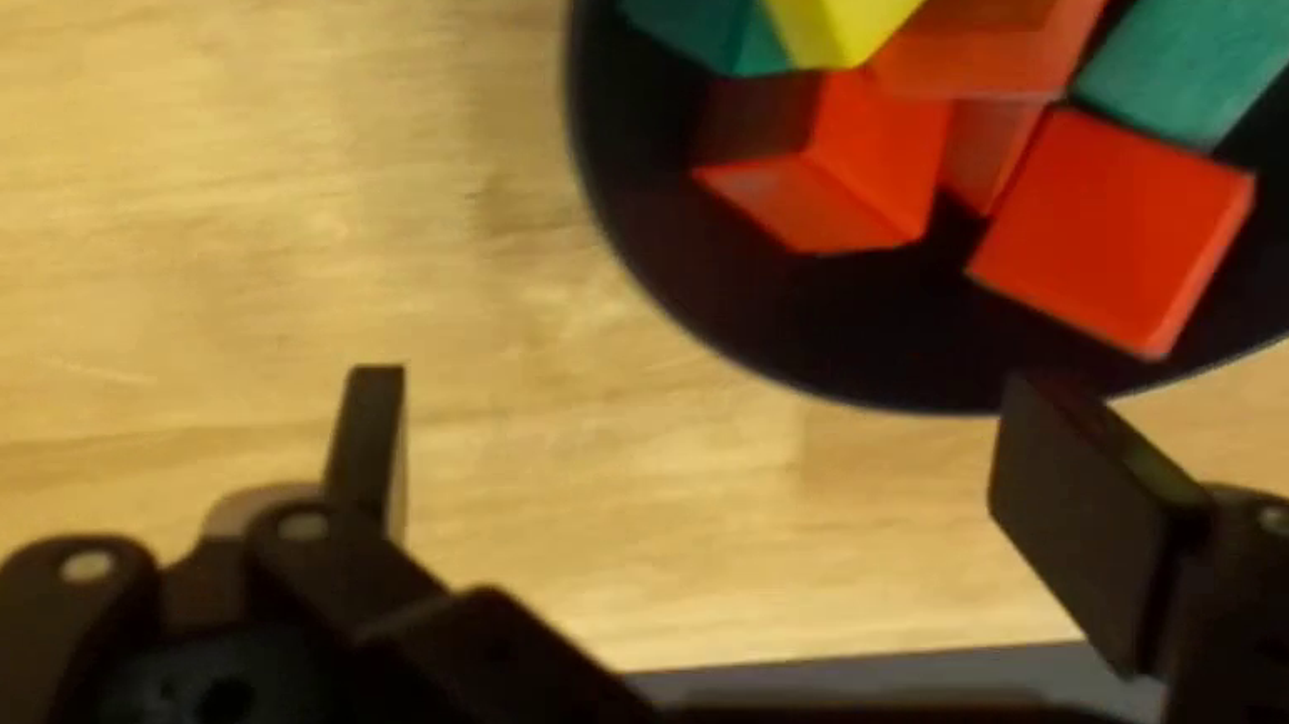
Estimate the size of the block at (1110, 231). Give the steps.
True size ≈ 3.8 cm
Edge pixels: (1067, 324), (1153, 141)
Apparent size = √((1153 − 1067)² + (324 − 141)²) = 202 px
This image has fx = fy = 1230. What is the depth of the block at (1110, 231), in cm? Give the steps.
Distance = focal length × true size / apparent size = 1230 × 3.8 / 202 = 23.1 cm
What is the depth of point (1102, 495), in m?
0.137
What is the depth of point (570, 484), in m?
0.368
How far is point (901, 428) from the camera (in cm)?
35.5
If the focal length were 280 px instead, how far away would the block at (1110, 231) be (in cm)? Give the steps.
Distance = focal length × true size / apparent size = 280 × 3.8 / 202 = 5.3 cm
